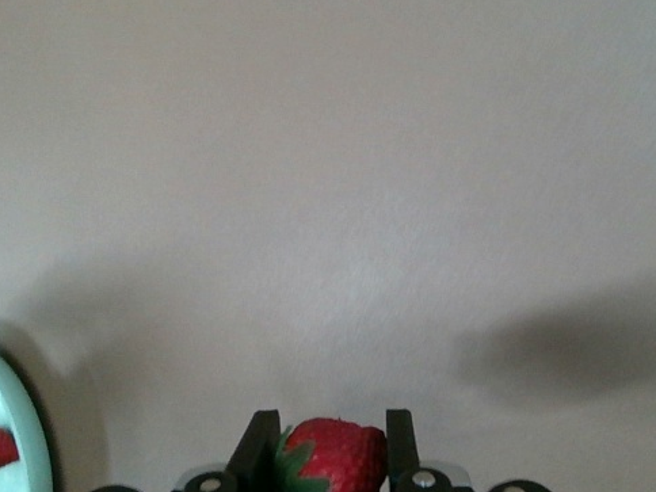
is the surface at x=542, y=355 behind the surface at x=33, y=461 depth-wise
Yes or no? No.
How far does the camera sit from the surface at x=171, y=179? About 296 mm.
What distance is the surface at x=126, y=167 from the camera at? About 315 mm.
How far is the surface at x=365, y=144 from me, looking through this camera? About 230 mm.
